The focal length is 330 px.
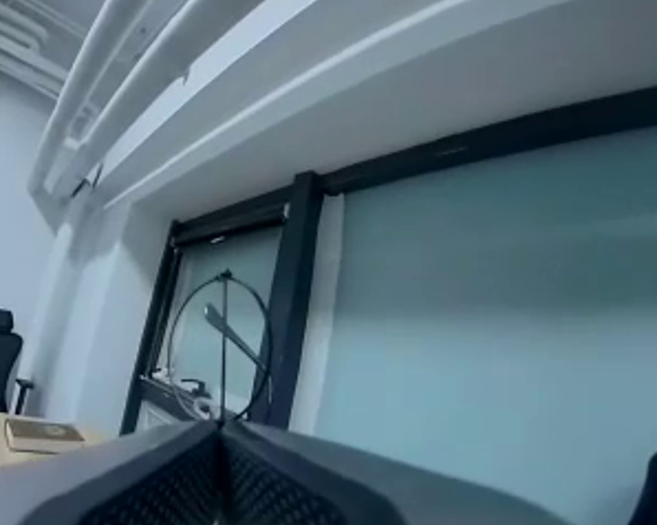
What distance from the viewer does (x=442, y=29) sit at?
647 millimetres

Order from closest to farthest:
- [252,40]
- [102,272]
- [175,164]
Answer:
[252,40] → [175,164] → [102,272]

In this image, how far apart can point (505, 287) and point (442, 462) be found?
41.4 cm

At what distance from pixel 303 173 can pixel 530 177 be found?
0.694m

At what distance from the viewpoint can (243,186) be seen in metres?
1.272

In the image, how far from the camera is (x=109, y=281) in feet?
4.467

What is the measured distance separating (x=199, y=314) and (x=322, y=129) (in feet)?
3.292

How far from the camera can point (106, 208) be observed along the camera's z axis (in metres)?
1.861

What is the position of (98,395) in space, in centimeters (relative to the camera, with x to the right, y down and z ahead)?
(-105.9, 65.3, 125.4)

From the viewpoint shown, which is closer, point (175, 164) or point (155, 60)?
point (155, 60)

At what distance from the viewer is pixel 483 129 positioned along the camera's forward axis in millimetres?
850

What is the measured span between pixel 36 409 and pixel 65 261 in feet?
3.393

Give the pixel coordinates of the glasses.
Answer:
(223, 340)

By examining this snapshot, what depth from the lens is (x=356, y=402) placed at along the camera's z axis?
2.897 feet

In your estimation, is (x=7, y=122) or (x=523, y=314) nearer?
(x=523, y=314)

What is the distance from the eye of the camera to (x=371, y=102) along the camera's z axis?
0.802m

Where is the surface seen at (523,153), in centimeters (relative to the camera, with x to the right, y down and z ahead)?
(51.1, -27.3, 82.7)

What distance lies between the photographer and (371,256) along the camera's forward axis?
1.011m
